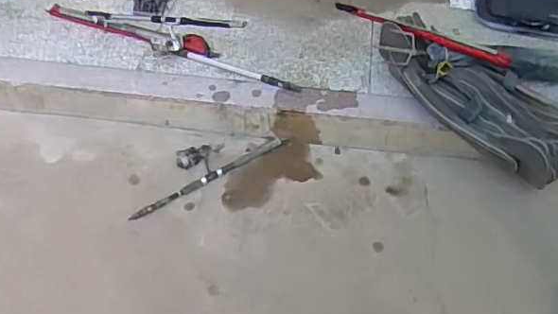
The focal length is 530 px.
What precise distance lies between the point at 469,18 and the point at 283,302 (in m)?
1.360

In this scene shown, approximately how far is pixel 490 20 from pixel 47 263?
1.780 m

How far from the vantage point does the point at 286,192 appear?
172.2cm

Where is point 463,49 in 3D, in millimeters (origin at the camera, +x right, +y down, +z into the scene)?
(600, -347, 1663)

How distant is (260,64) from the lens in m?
1.911

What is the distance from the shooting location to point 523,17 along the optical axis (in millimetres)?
2023

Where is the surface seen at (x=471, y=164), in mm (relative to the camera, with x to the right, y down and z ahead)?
(640, 24, 1720)

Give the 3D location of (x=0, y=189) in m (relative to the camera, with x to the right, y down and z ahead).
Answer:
(-0.857, 0.098, 1.762)

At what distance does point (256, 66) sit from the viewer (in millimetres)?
1906

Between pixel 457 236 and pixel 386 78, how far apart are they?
0.613m

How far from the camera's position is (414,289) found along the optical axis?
4.828ft

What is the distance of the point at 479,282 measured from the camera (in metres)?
1.463

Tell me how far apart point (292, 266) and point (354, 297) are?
0.200 m

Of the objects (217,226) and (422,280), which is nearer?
(422,280)

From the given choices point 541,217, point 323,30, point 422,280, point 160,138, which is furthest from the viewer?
point 323,30

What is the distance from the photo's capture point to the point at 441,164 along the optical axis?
1750mm

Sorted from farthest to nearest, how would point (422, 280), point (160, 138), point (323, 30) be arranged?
1. point (323, 30)
2. point (160, 138)
3. point (422, 280)

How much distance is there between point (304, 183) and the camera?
68.67 inches

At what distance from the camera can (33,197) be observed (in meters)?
1.743

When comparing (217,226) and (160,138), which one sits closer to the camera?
(217,226)

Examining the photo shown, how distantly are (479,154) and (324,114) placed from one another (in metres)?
0.526

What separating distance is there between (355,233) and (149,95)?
33.23 inches

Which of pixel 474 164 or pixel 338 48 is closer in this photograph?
pixel 474 164
